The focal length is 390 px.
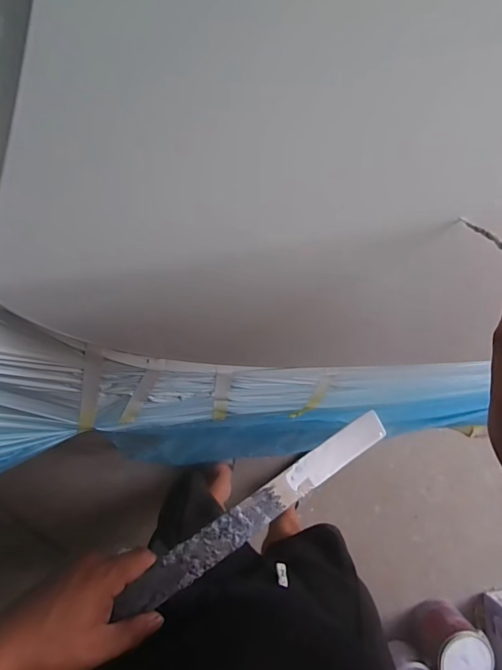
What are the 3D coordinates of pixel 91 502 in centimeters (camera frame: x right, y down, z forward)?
(-50.0, 52.6, 123.4)

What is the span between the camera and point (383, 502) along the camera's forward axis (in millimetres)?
1259

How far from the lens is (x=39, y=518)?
1214mm

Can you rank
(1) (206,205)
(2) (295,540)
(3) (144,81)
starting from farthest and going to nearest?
(2) (295,540)
(1) (206,205)
(3) (144,81)

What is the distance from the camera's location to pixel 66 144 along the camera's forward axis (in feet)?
0.943

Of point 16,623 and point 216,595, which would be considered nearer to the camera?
point 16,623

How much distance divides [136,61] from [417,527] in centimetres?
135.7

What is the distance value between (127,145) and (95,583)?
1.159 feet

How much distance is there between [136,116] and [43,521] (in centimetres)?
129.5

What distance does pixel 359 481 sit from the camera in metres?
1.282

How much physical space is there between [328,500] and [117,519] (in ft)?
2.225

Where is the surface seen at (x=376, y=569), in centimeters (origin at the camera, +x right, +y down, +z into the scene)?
(39.5, 73.6, 123.4)

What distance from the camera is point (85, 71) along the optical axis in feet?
0.932

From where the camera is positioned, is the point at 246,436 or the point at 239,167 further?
the point at 246,436

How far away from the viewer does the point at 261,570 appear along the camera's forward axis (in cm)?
54.4

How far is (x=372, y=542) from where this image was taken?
4.109 feet

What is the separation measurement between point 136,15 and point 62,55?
82 mm

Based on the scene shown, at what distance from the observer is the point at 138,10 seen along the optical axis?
30.7 cm

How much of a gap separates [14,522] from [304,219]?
4.307ft

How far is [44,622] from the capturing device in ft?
0.930

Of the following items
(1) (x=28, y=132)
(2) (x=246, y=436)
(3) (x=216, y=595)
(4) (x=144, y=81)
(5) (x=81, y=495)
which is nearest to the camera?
(1) (x=28, y=132)

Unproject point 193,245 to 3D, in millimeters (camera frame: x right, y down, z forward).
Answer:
(-59, -92, 406)

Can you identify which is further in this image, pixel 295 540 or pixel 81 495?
pixel 81 495
